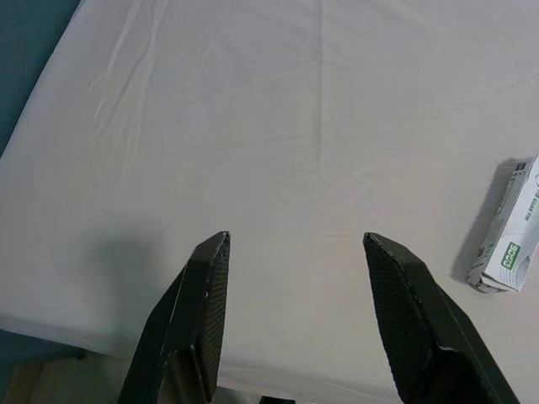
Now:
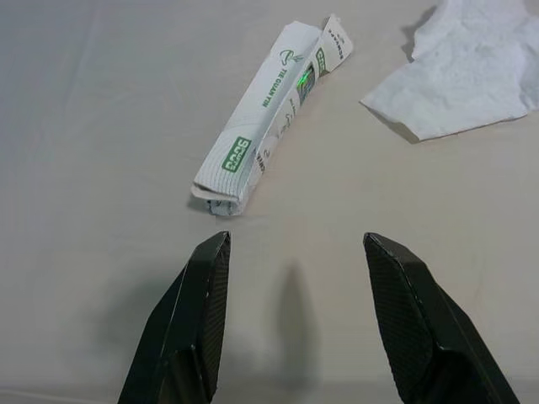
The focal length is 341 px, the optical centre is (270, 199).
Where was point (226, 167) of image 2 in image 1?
[503, 264]
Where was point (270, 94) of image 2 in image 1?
[530, 210]
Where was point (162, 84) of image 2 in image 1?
[413, 167]
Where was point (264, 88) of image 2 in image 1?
[525, 205]
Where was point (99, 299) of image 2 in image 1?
hidden
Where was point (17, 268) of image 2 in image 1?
[328, 301]
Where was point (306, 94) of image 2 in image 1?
out of view
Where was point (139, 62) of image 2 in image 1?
[387, 140]
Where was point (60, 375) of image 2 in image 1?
[376, 382]
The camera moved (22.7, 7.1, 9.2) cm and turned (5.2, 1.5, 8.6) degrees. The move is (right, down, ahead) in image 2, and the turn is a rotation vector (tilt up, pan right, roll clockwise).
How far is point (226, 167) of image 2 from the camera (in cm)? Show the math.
Same point in image 1: (503, 264)
Lens distortion: small
Corrected for the turn = (503, 264) rotated by (-5.2, -1.5, -8.6) degrees = (503, 260)
Parallax in x = 503 − 226 = 277 px
Pixels from centre = 503 − 270 = 233 px
Depth = (focal length × move right − pixels from centre × move ahead) ÷ parallax = (341 × 22.7 − 233 × 9.2) ÷ 277 = (7740.7 − 2143.6) ÷ 277 = 5597.1 ÷ 277 = 20.2 cm
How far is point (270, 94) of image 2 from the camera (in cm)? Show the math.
Same point in image 1: (530, 210)
Lens distortion: small
Corrected for the turn = (530, 210) rotated by (-5.2, -1.5, -8.6) degrees = (518, 203)
Parallax in x = 518 − 270 = 248 px
Pixels from centre = 518 − 270 = 248 px
Depth = (focal length × move right − pixels from centre × move ahead) ÷ parallax = (341 × 22.7 − 248 × 9.2) ÷ 248 = (7740.7 − 2281.6) ÷ 248 = 5459.1 ÷ 248 = 22.0 cm
